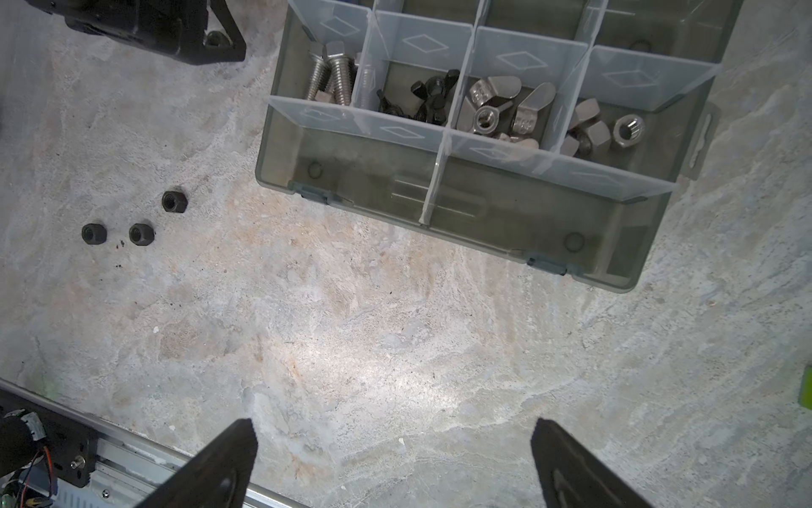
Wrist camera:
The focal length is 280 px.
Query: Which way and how far, horizontally and vertically, to line the fingers up with the grey organizer box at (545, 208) (inches)? Digits only. Use signs: + is left and up.
Result: [-5.2, 1.0]
Query: Project the fingertip-to-grey organizer box vector onto the approach axis: how long is it (inches)? Digits only.
Result: 6.8
